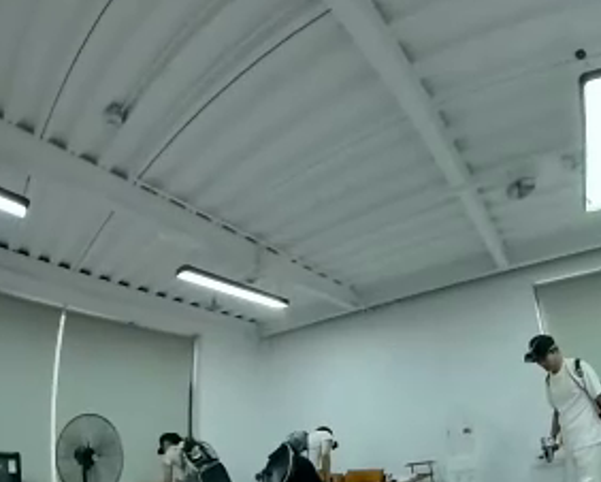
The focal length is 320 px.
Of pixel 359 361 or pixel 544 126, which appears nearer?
pixel 544 126

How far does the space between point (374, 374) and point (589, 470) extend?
2.604 metres

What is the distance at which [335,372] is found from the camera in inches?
155.46

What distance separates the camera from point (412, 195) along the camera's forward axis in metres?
2.394

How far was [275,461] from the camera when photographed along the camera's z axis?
7.552 feet

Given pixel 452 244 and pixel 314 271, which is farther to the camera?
pixel 314 271

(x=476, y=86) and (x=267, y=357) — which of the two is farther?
(x=267, y=357)

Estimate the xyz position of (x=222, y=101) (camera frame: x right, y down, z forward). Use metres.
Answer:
(-0.447, -0.760, 1.903)

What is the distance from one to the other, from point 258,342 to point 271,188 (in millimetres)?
3237

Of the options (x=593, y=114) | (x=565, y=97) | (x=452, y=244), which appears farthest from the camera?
(x=452, y=244)

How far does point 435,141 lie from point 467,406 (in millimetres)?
2583

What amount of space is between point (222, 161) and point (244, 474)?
399.7cm

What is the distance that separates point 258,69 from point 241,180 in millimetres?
857

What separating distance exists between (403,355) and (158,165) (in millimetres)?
2945

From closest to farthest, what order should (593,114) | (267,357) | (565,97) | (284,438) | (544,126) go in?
(593,114) → (565,97) → (544,126) → (284,438) → (267,357)

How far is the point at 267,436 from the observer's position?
432.0 centimetres

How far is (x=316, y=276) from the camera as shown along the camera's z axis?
3591 mm

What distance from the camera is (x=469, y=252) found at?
3017mm

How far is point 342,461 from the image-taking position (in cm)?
335.5

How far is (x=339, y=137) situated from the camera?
2.045 metres

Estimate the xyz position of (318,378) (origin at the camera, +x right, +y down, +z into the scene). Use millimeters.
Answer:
(158, 1785, 4096)

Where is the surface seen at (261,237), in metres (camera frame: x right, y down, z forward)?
(-0.345, -0.030, 3.060)

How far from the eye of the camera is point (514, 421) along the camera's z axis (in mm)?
2243
